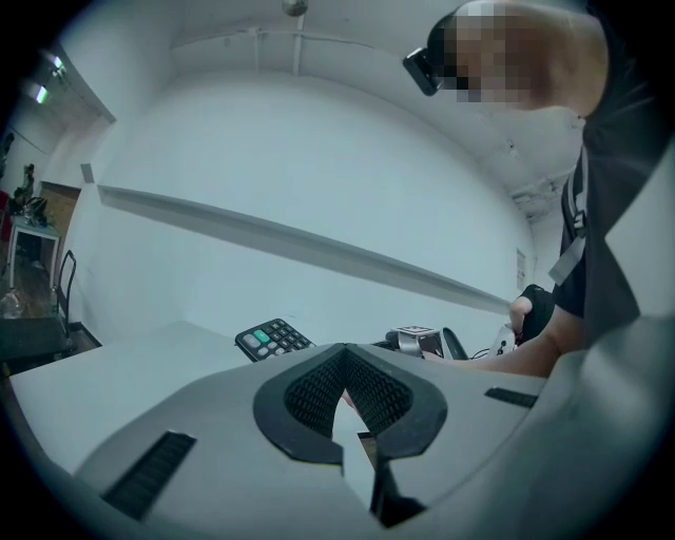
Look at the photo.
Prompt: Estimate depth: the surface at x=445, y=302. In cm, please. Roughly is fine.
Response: It's about 110 cm away.

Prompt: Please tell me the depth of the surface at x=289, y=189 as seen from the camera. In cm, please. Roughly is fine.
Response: Around 74 cm.

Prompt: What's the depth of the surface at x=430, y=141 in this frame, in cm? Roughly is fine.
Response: Estimated at 104 cm.

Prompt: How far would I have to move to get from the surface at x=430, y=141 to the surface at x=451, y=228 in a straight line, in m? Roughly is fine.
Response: Somewhere around 0.79 m.

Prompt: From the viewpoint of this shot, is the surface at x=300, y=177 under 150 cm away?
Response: yes

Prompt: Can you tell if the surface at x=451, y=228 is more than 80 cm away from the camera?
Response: yes

